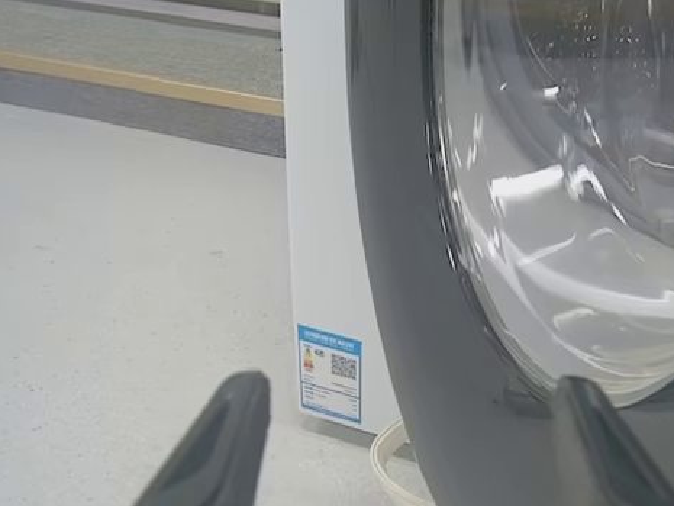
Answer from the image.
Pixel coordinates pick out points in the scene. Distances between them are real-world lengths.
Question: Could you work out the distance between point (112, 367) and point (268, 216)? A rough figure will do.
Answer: around 0.4 metres

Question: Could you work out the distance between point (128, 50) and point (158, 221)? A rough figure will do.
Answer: around 0.6 metres

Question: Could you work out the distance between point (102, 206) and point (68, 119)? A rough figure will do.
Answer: around 0.5 metres

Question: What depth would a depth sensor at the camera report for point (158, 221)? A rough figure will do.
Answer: around 1.2 metres

